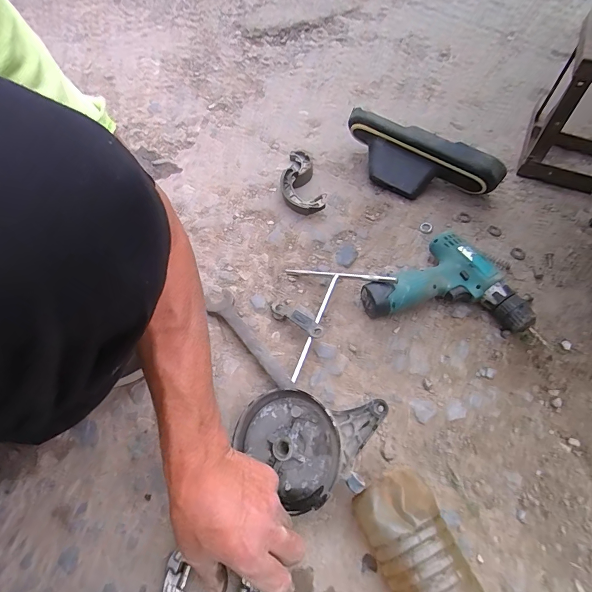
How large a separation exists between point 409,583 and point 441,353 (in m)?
0.283

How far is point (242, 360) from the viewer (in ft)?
1.652

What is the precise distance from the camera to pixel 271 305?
55.5cm

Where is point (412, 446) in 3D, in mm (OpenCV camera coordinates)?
(145, 188, 457)

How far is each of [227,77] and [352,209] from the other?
61.8 centimetres

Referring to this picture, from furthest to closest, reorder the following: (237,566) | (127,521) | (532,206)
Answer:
(532,206)
(127,521)
(237,566)

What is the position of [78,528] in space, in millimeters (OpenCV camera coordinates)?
(-230, 246, 388)

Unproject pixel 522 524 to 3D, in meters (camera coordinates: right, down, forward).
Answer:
(0.253, 0.255, 0.408)

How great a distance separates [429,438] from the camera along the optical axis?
46.1cm

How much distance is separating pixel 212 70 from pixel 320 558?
3.762 ft

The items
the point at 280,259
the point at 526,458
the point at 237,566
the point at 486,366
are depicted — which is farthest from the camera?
the point at 280,259

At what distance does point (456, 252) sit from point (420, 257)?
0.066 meters

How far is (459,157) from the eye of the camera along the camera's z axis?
679mm

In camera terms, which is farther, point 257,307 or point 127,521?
point 257,307

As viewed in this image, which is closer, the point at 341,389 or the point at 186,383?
the point at 186,383

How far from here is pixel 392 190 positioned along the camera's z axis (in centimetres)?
71.5

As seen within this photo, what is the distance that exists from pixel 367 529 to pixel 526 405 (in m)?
0.281

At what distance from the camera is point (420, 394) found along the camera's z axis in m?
0.487

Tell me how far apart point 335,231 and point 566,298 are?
0.390 meters

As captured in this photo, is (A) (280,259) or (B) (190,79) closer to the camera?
(A) (280,259)

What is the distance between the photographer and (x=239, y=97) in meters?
0.935

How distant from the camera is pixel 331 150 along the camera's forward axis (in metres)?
0.790

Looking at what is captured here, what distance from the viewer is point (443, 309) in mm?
571
